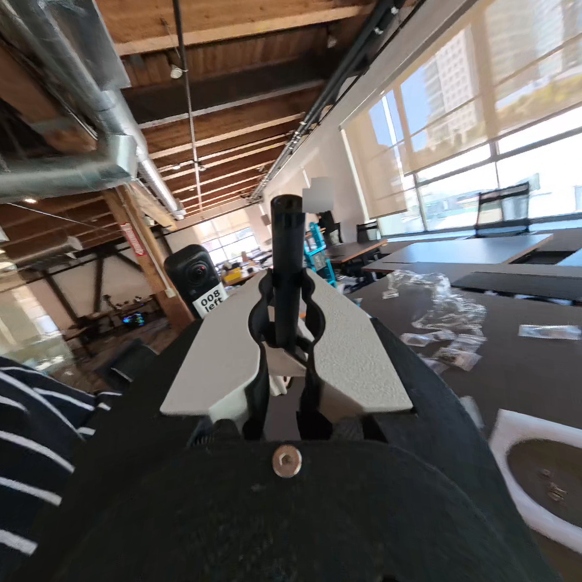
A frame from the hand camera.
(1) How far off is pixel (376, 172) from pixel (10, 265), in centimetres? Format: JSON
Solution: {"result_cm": 572.9}
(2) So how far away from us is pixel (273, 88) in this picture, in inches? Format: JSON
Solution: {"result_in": 132.3}
